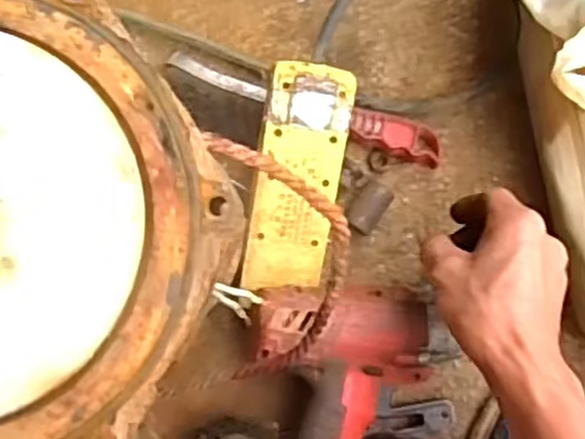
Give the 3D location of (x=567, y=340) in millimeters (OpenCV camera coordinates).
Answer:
(214, 94, 582)

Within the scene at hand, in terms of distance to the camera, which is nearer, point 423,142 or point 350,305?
point 350,305

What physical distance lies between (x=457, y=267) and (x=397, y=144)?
14.6 centimetres

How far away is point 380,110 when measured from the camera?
0.572m

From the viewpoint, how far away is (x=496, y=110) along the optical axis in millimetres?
586

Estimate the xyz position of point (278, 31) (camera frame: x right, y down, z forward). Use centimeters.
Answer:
(-1.1, -14.8, 57.8)

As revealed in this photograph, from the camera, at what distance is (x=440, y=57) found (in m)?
0.585

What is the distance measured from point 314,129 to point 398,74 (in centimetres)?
11.3

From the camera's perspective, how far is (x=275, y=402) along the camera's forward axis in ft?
1.826

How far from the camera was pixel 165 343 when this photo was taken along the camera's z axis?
224 mm

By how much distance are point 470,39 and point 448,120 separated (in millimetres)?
69

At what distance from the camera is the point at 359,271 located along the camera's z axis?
1.875 ft

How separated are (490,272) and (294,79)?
185 mm

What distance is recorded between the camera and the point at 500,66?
583 millimetres

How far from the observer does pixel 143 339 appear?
0.221m

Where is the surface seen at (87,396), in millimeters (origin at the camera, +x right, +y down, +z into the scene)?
(-60, 51, 220)

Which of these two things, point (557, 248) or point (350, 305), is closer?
point (557, 248)

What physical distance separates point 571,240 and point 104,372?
0.418 m

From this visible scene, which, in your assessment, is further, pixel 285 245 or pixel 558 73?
pixel 285 245

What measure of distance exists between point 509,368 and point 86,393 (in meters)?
0.247

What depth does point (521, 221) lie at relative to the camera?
0.439 m

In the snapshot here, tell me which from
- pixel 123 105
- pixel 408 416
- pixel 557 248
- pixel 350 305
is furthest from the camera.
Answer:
pixel 408 416

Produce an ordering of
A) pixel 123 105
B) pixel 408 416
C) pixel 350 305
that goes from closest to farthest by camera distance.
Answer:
1. pixel 123 105
2. pixel 350 305
3. pixel 408 416
